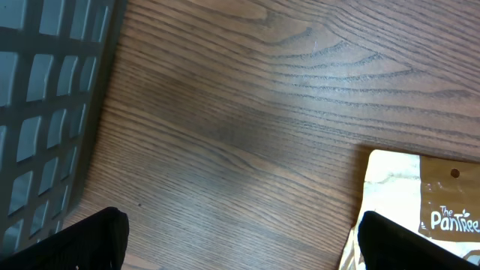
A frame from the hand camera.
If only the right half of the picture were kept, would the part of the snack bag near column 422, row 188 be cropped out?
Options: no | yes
no

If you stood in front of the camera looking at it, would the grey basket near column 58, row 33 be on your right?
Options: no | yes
yes

